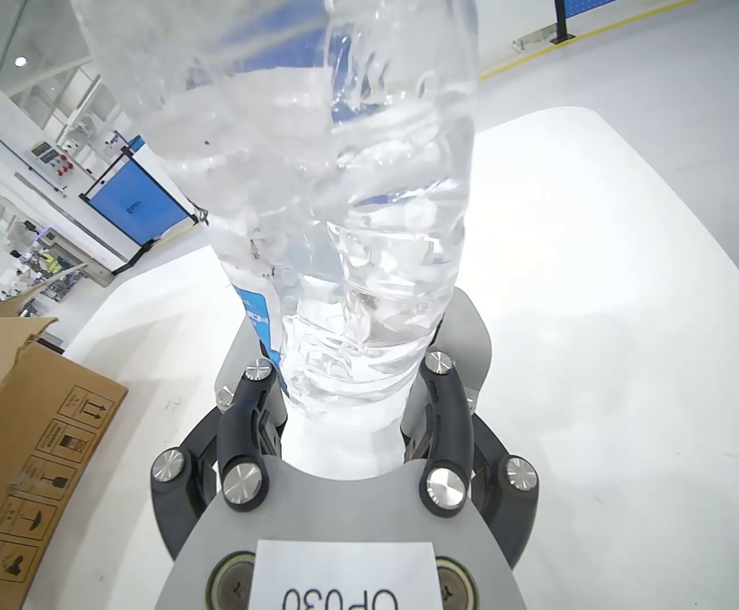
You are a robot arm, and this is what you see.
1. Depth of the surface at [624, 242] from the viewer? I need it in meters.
0.150 m.
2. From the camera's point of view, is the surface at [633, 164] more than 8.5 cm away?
Yep.
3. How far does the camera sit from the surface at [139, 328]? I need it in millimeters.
465 mm.
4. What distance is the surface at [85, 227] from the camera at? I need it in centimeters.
342.3 cm.
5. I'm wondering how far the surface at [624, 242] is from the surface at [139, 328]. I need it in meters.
0.606 m.
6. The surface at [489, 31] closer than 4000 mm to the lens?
Yep.
